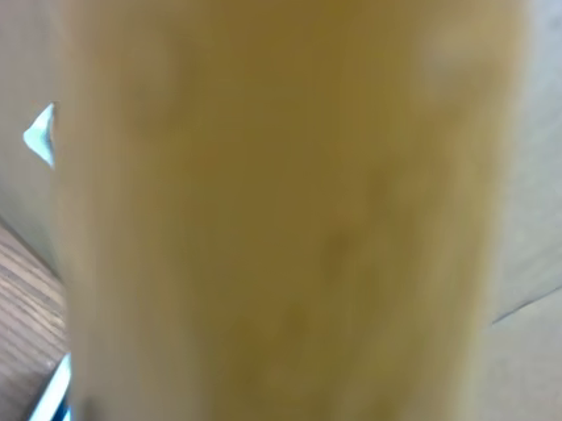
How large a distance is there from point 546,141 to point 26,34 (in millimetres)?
315

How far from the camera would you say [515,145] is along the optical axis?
20.2 centimetres

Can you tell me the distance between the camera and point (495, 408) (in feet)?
0.849

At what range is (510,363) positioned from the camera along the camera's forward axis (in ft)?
0.803

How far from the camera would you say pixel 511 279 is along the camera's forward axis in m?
0.226

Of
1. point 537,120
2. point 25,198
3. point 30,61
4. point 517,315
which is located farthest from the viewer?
point 25,198

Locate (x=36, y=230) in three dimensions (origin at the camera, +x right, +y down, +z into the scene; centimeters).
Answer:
(-19.4, 1.6, 34.5)

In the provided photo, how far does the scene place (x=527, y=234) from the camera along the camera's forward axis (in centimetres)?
21.5

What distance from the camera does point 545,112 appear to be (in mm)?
192

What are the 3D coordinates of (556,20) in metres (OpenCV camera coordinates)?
(0.120, -0.083, 0.179)

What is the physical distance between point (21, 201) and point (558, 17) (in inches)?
14.54

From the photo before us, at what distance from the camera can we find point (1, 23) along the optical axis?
28.6cm

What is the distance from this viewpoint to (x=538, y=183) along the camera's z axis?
8.04 inches

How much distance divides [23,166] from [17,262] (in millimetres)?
72

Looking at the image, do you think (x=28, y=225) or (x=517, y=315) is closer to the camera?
(x=517, y=315)

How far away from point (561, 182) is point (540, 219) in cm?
2.1

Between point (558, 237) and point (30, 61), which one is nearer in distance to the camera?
point (558, 237)

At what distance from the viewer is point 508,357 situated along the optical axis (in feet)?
0.798

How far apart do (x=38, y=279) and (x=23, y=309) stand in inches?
1.07

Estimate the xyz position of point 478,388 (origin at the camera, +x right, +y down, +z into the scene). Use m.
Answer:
(0.122, 0.110, 0.257)

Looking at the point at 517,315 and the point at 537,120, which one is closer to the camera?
the point at 537,120

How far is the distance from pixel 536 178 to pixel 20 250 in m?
0.348

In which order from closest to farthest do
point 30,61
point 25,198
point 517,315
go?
point 517,315, point 30,61, point 25,198
